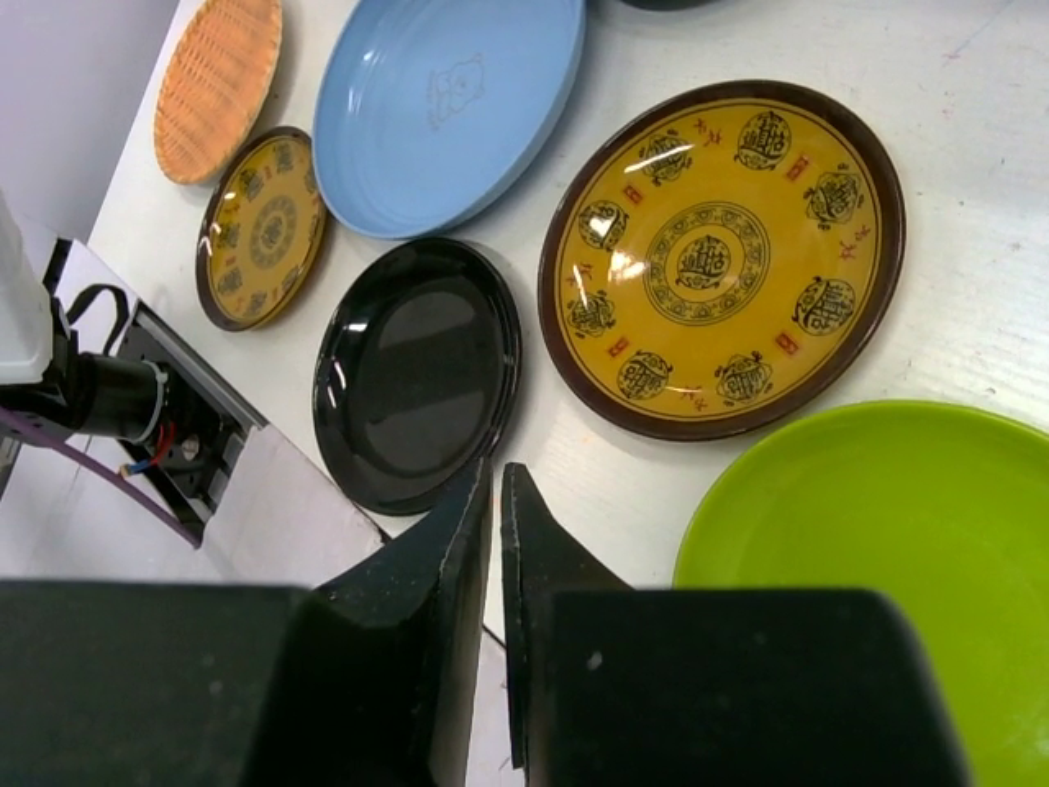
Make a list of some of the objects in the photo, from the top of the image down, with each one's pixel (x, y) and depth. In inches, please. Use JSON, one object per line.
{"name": "orange woven basket", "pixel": [217, 81], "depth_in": 21.4}
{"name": "blue plate", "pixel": [426, 112], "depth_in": 15.3}
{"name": "yellow patterned plate", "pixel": [261, 232], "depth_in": 18.7}
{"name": "yellow patterned plate", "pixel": [730, 253], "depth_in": 10.5}
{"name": "black plate", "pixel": [417, 373], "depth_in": 14.1}
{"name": "green plate", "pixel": [943, 510], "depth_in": 8.2}

